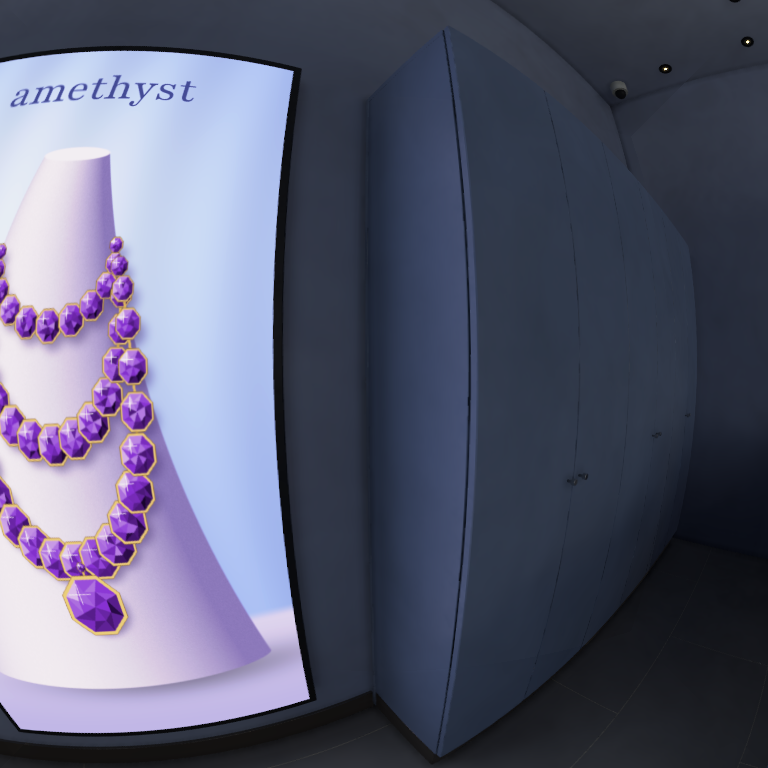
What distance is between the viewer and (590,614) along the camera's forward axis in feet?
3.56

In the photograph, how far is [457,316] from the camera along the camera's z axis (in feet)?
2.17

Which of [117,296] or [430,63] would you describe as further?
[430,63]

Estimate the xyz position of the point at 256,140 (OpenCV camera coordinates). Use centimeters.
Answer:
(-30.5, -58.3, 70.3)

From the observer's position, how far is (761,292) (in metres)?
1.42

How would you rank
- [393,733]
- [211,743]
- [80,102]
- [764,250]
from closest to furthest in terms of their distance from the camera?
[80,102] < [211,743] < [393,733] < [764,250]

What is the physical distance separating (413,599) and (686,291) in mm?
2262

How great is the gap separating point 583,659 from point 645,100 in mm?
3841

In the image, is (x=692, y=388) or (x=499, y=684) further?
(x=692, y=388)

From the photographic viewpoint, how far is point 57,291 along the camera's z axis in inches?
19.99

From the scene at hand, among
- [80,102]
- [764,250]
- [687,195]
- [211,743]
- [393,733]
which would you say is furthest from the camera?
[687,195]

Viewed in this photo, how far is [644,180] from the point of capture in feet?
6.69

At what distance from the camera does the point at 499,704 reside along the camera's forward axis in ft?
2.66

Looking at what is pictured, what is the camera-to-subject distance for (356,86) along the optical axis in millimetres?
891

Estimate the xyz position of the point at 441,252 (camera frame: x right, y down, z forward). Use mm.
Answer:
(114, -260, 686)

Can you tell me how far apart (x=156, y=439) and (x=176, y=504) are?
0.15 metres

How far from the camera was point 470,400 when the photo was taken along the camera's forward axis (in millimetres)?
650

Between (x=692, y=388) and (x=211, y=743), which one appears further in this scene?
(x=692, y=388)

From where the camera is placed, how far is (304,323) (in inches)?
34.17

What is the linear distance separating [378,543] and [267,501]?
34.8 cm

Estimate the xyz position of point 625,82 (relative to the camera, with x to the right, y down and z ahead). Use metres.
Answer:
(1.917, -2.393, 1.733)

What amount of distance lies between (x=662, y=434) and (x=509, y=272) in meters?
1.33

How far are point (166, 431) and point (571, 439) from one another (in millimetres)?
930
